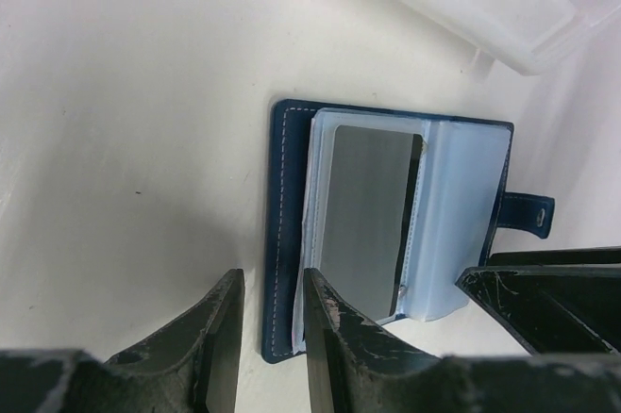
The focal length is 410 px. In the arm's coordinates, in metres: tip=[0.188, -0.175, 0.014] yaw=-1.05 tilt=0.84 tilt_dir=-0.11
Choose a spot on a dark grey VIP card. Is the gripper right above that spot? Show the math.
Dark grey VIP card: pixel (375, 155)
Spot straight below the gripper: (260, 271)
Error right in the picture ≈ 0.054 m
Error up in the picture ≈ 0.043 m
Picture right, in the arm's axes = (cos(yaw), sin(yaw)) = (cos(-1.05), sin(-1.05)) = (0.498, -0.867)
Picture up, in the arm's axes = (-sin(yaw), cos(yaw)) = (0.867, 0.498)
Move = error right × picture right + error up × picture up = 0.054 × (0.498, -0.867) + 0.043 × (0.867, 0.498) = (0.064, -0.025) m
Goal = tip + move = (0.188, -0.175) + (0.064, -0.025) = (0.252, -0.200) m
Length of the move = √(0.064² + (-0.025)²) = 0.069 m
Lined up (within 0.02 m)? 0.069 ≥ 0.02, so no
